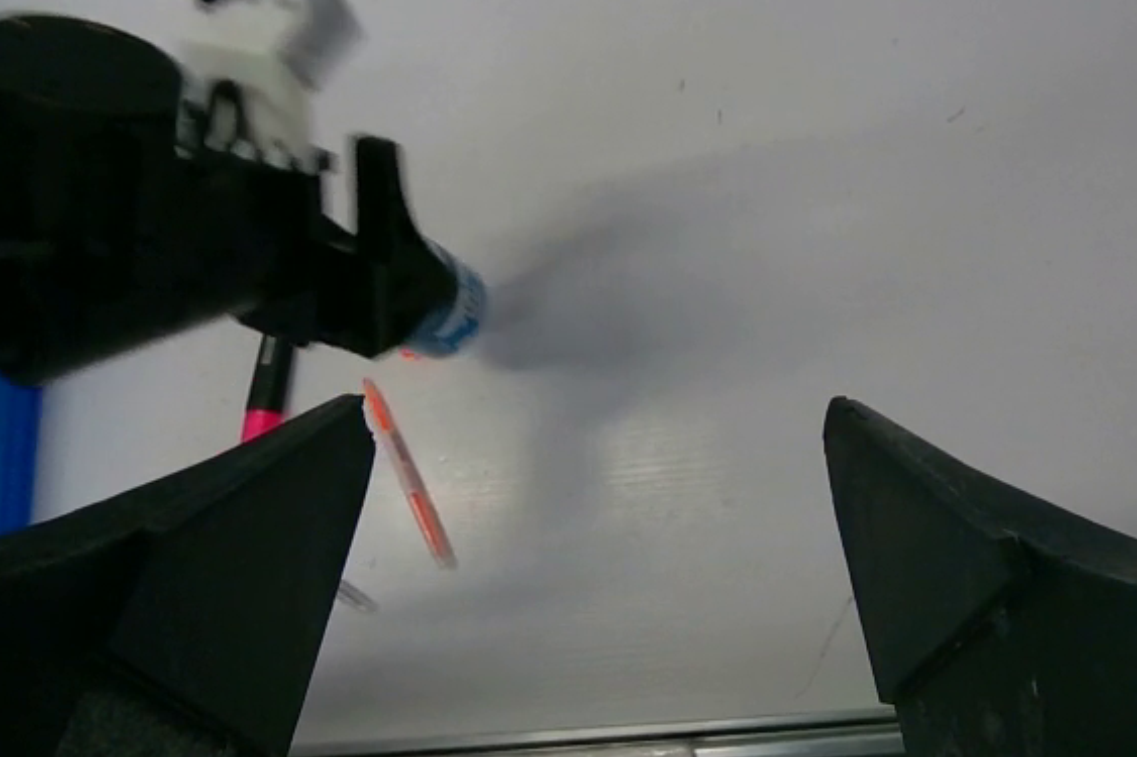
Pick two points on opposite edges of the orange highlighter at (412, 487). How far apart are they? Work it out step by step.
True size: about 14.3 cm
Opposite edges: (363, 383), (451, 569)
Size in the image = sqrt((451 - 363)^2 + (569 - 383)^2) = 206 px
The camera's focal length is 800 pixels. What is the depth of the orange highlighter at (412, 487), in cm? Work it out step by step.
Distance = focal length * true size / size in the image = 800 * 14.3 / 206 = 55.5 cm
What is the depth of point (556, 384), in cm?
51.8
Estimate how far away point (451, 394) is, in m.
0.54
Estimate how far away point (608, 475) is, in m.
0.49
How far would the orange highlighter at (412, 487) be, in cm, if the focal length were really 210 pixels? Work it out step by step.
Distance = focal length * true size / size in the image = 210 * 14.3 / 206 = 14.6 cm
